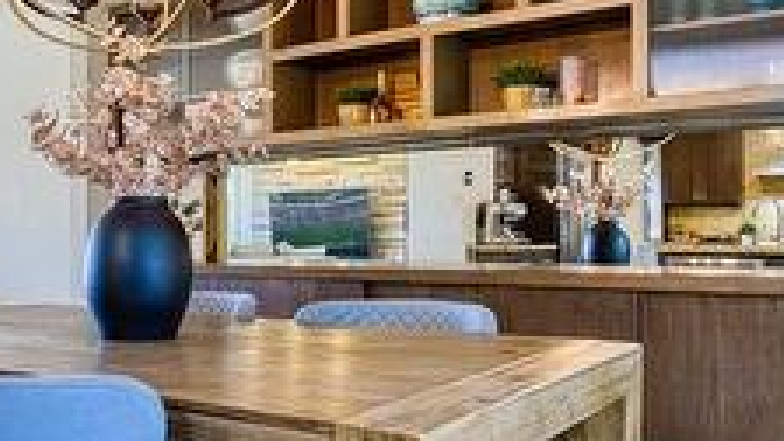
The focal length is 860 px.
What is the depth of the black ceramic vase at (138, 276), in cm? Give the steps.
Edge pixels: (138, 194), (138, 341)
Actual span ≈ 34.4 cm
Span in the image = 341 − 194 = 147 px
Depth = focal length × actual span / span in the image = 860 × 34.4 / 147 = 201.3 cm
